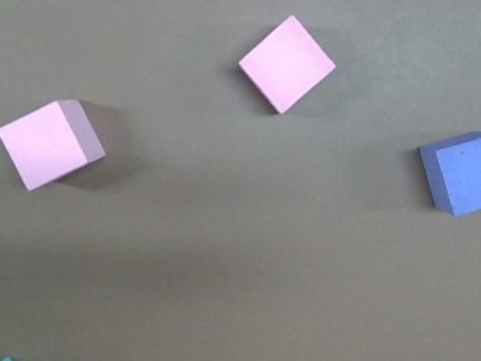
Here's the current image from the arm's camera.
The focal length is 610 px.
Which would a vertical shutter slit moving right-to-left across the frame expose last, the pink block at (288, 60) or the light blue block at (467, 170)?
The pink block.
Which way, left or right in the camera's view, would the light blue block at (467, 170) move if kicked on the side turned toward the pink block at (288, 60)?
Right.
